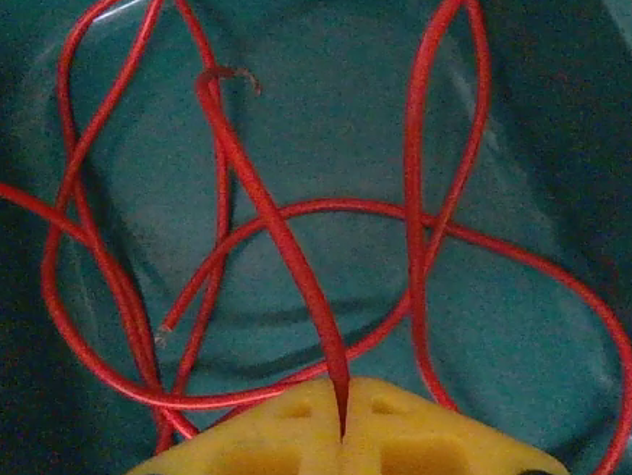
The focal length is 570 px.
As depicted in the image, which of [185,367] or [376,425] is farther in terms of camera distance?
[185,367]

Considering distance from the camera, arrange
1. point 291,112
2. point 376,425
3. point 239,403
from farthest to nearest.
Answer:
point 291,112 → point 239,403 → point 376,425

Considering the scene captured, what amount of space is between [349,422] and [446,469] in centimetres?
1.4

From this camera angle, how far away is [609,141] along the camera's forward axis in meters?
0.118

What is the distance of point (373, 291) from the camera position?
6.36 inches

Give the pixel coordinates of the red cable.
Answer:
(265, 210)

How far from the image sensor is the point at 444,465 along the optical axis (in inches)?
2.89

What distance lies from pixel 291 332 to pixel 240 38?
0.091 meters

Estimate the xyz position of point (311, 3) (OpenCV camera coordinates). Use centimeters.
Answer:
(-0.1, -7.4, 17.3)

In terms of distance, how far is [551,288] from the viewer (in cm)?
15.5

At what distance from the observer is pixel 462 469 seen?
7.1 centimetres

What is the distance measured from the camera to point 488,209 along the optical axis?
0.159m

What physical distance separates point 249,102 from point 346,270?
5.9cm

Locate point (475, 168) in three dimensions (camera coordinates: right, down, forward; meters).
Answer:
(0.046, -0.020, 0.161)

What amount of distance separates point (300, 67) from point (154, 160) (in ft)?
0.174

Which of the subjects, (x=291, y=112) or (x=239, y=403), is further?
(x=291, y=112)

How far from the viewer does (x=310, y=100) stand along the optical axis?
0.170m

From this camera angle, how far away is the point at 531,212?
0.156 metres
